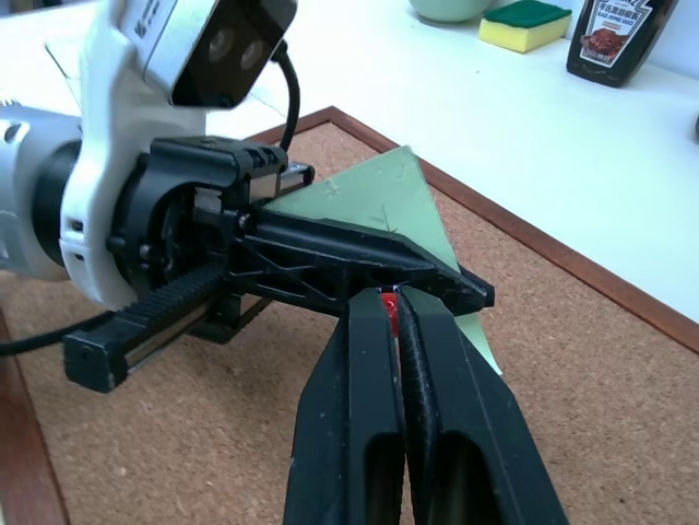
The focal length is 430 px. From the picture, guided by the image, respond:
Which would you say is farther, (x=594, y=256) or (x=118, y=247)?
(x=594, y=256)

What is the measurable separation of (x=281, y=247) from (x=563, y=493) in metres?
0.146

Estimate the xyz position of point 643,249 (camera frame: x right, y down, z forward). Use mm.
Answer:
(202, -9, 287)

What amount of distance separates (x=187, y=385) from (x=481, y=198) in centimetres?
21.5

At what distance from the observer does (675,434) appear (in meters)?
0.181

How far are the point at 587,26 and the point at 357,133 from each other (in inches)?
11.73

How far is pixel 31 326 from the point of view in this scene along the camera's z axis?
0.220 metres

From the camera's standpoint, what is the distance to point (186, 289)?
11.5cm

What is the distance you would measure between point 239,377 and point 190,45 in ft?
0.465

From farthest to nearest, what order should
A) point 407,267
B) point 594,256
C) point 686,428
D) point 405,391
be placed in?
point 594,256, point 686,428, point 407,267, point 405,391

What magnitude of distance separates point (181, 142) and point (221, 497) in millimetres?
131

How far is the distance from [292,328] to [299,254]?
0.350 feet

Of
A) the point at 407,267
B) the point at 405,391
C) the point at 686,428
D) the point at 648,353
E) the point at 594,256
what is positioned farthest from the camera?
the point at 594,256

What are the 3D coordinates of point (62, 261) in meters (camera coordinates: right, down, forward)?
(-0.097, 0.000, 0.146)

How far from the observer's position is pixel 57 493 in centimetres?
16.4

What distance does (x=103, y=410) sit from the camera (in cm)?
18.7

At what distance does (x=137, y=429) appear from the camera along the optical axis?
182 mm

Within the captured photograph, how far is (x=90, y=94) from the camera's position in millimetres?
112

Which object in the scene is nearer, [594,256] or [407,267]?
[407,267]

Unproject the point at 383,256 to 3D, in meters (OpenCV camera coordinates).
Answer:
(0.011, -0.002, 0.117)

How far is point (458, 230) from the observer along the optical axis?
0.887ft

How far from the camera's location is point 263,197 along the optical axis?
0.134 meters

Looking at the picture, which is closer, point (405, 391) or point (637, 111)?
point (405, 391)
